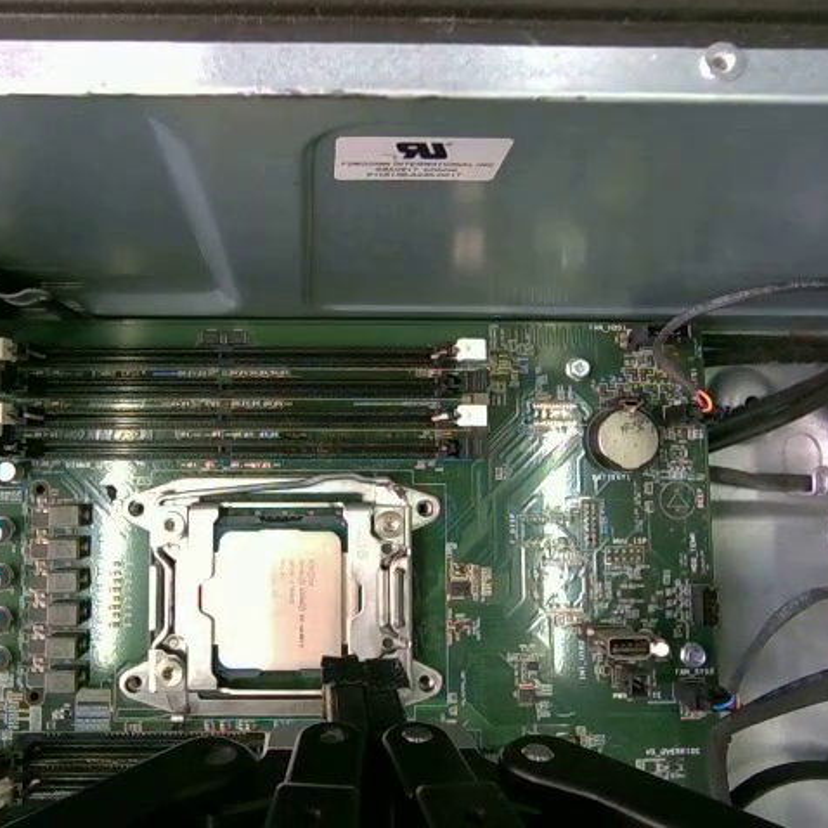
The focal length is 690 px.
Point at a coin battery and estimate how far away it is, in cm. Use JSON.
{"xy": [622, 433], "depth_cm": 22.3}
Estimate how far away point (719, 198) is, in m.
0.134
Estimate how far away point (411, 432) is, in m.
0.226
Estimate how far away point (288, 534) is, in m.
0.215
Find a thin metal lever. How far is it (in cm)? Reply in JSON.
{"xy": [165, 607], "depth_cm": 21.6}
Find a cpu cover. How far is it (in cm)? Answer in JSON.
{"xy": [279, 511], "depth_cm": 22.2}
